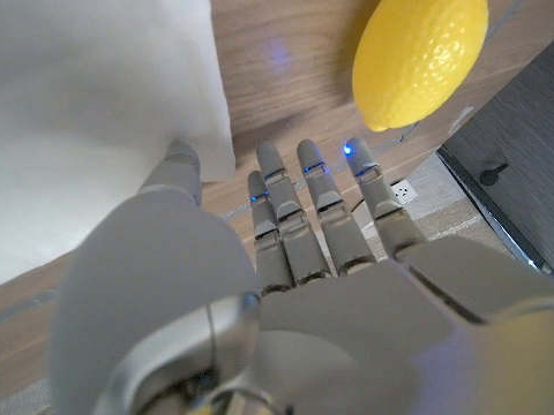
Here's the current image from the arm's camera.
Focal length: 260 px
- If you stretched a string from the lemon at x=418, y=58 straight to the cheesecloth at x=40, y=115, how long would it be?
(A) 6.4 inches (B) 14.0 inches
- A
